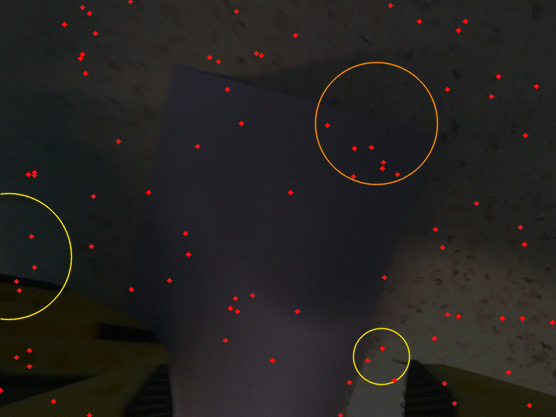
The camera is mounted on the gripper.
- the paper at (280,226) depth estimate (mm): 151
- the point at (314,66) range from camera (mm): 142
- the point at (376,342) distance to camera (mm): 145
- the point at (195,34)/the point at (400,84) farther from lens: point at (195,34)
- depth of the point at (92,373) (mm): 131
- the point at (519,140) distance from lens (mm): 124
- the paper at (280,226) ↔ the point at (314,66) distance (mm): 49
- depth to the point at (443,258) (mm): 135
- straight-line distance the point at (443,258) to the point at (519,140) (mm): 37
